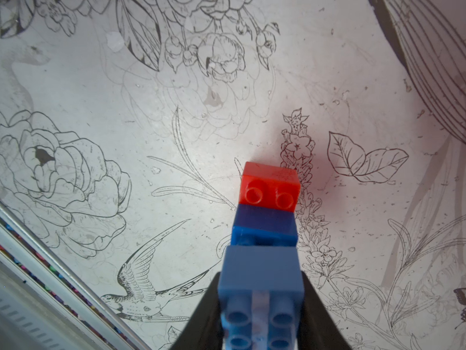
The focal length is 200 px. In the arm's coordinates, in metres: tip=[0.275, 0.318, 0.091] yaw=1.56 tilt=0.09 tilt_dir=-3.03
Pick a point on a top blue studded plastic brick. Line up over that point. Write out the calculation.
Top blue studded plastic brick: pixel (261, 273)
Where the gripper would land: (261, 284)
Error right in the picture ≈ 0.001 m
Error up in the picture ≈ 0.020 m
Picture right, in the arm's axes = (cos(yaw), sin(yaw)) = (cos(1.56), sin(1.56)) = (0.011, 1.000)
Picture up, in the arm's axes = (-sin(yaw), cos(yaw)) = (-1.000, 0.011)
Move = error right * picture right + error up * picture up = 0.001 * (0.011, 1.000) + 0.020 * (-1.000, 0.011) = (-0.020, 0.001) m
Goal = tip + move = (0.275, 0.318) + (-0.020, 0.001) = (0.255, 0.319) m
Distance to move = sqrt((-0.020)^2 + 0.001^2) = 0.02002 m
Lined up before the move (within 0.02 m)? 0.02002 >= 0.02, so no
